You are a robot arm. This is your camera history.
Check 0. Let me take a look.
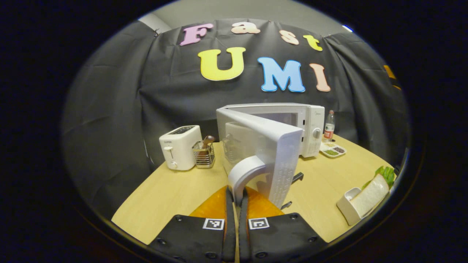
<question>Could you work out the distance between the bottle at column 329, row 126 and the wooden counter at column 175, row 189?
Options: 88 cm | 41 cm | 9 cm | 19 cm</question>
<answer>88 cm</answer>
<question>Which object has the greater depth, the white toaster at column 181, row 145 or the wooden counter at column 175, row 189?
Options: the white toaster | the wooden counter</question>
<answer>the white toaster</answer>
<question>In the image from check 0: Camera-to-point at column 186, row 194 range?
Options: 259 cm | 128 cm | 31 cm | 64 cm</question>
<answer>31 cm</answer>
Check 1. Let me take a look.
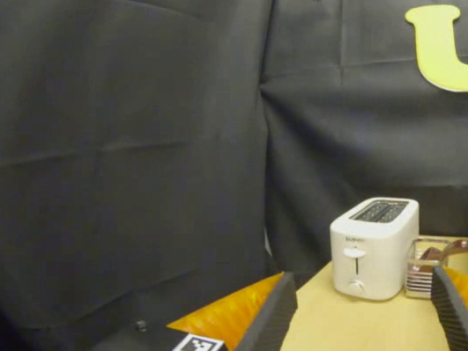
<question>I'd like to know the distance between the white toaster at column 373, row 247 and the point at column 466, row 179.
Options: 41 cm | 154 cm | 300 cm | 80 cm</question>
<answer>41 cm</answer>
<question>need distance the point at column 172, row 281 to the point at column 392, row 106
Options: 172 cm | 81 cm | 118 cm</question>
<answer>81 cm</answer>
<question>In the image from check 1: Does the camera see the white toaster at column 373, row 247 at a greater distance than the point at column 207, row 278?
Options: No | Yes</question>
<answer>No</answer>
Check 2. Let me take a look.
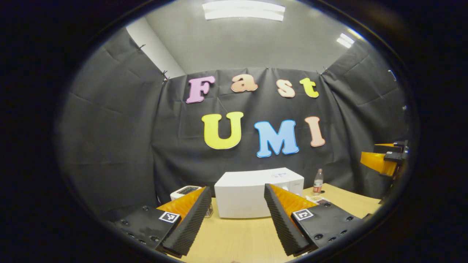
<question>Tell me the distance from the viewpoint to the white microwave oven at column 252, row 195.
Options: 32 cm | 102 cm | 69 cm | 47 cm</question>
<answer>47 cm</answer>
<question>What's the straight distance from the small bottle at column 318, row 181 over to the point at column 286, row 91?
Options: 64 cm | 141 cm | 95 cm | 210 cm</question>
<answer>95 cm</answer>
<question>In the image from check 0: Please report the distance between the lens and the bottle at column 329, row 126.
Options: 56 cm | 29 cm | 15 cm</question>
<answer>56 cm</answer>
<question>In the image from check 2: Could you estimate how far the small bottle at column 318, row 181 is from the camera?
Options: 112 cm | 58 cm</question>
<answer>58 cm</answer>
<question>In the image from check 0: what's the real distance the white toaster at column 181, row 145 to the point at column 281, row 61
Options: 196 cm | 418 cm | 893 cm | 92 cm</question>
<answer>92 cm</answer>
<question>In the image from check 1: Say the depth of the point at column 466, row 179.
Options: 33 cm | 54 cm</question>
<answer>54 cm</answer>
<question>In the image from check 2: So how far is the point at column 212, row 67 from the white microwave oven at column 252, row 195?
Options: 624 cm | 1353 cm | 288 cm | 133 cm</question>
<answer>288 cm</answer>
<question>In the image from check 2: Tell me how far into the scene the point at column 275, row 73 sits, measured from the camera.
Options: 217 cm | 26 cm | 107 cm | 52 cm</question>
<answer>107 cm</answer>
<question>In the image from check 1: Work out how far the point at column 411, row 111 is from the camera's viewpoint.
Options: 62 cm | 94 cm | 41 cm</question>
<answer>62 cm</answer>
